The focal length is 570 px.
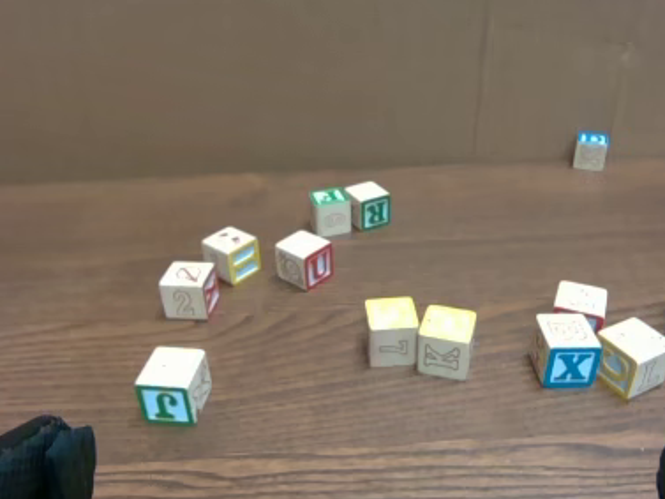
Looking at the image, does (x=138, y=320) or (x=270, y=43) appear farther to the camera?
(x=270, y=43)

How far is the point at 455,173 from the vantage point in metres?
0.60

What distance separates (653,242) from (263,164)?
1.284 ft

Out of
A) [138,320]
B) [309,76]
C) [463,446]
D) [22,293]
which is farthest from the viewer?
[309,76]

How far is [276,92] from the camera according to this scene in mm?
591

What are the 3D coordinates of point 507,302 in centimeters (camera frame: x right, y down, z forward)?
(12.4, 3.8, 40.2)

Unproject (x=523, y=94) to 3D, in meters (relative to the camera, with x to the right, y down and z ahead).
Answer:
(0.197, -0.160, 0.583)

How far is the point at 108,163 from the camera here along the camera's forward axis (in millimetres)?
642

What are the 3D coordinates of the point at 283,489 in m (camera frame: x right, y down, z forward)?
(-0.024, 0.117, 0.280)

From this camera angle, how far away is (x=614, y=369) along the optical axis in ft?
1.05

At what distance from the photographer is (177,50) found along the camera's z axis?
573 millimetres

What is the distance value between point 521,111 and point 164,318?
414 mm

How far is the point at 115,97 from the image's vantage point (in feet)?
1.98

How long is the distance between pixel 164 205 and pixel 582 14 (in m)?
0.45

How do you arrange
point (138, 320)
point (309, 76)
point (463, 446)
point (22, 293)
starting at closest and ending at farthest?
point (463, 446)
point (138, 320)
point (22, 293)
point (309, 76)

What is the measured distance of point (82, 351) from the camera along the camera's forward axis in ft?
1.24

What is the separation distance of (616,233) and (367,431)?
0.30 meters

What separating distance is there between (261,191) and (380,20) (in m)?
0.20

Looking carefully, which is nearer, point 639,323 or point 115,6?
point 639,323

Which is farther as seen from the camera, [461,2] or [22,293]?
[461,2]

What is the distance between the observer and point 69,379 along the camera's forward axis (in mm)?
356

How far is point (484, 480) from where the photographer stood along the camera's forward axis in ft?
0.91

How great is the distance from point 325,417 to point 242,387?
5.6 centimetres
